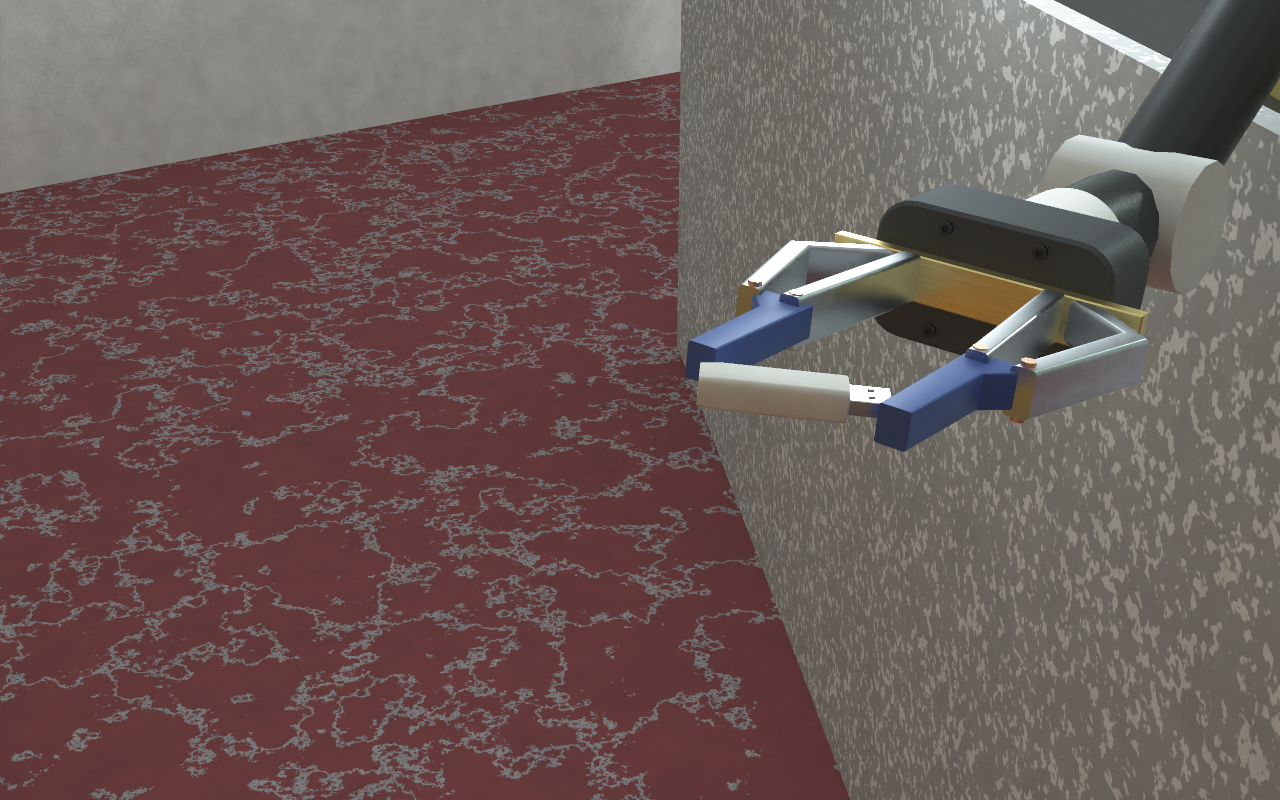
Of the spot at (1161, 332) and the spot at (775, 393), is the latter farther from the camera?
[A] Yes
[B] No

B

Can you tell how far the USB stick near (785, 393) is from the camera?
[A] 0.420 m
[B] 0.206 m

A

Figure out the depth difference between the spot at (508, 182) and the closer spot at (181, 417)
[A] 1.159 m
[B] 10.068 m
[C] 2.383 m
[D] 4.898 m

A

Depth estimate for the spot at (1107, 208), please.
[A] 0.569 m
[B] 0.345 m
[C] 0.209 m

A

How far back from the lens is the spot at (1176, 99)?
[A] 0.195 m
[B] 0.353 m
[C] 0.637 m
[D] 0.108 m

C

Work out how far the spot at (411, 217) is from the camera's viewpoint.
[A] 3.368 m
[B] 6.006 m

A

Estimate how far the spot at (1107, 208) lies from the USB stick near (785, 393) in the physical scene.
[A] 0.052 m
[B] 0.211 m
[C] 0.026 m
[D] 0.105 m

B

